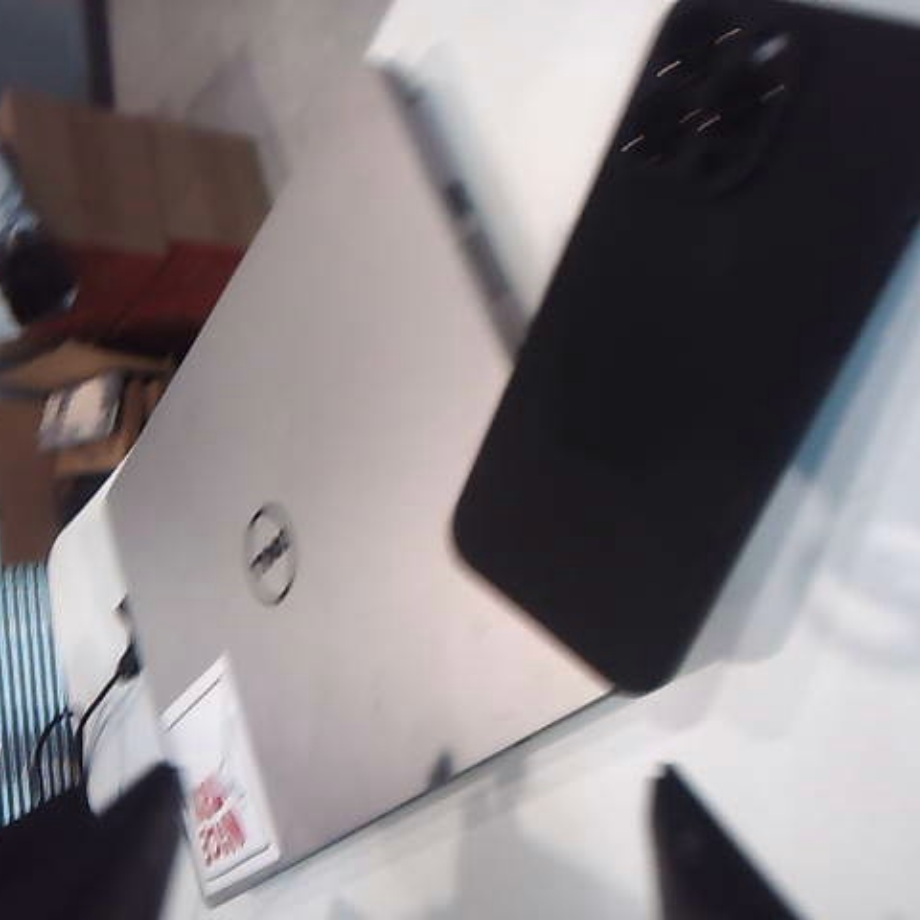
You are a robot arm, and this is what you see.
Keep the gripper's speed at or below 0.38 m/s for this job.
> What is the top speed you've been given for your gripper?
My gripper's top speed for this job is 0.38 m/s.
> The gripper should point straight at the phone at (725, 326). How far must it move in each in-plane direction? Give it in m.
right 0.058, up 0.000
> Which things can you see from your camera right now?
I can see a silver Dell laptop, a black phone, a white and red sticker or card, a black cable, and some brown cardboard boxes in the background.
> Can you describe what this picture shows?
A black phone with its camera side showing is in front of a closed silver laptop on a white surface, with cardboard boxes behind and the dark tips of my gripper at the bottom edge.
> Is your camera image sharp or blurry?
Somewhat blurry.
